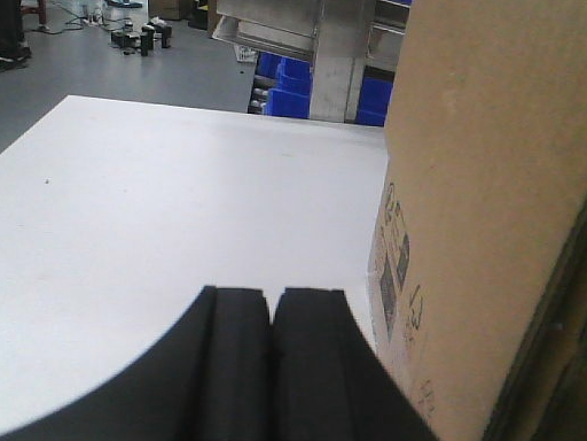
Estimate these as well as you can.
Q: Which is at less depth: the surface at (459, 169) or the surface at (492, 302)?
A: The surface at (492, 302).
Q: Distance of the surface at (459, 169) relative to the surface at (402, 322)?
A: roughly 10 centimetres
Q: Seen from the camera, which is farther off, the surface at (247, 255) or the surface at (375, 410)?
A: I think the surface at (247, 255).
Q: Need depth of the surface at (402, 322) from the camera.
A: Its depth is about 27 centimetres.
